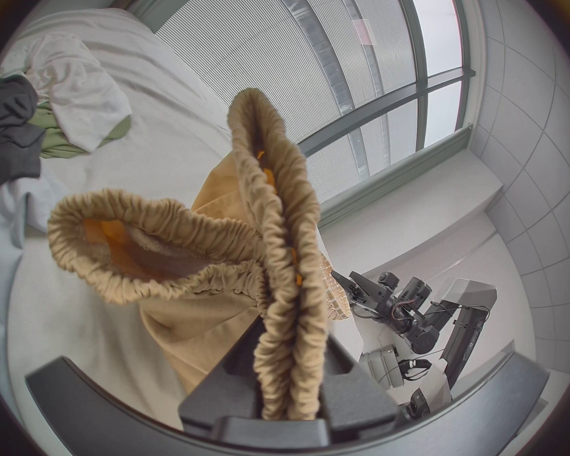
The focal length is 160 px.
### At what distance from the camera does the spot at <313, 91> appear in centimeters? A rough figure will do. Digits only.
98

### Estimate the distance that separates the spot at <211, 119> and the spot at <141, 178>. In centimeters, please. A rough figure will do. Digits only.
45

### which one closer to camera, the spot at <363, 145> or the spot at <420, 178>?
spot at <363, 145>

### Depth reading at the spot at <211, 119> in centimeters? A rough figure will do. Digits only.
50

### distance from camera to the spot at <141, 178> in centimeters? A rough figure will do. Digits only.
19

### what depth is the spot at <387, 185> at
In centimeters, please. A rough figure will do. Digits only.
177

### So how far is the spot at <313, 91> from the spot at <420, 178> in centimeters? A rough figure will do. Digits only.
181

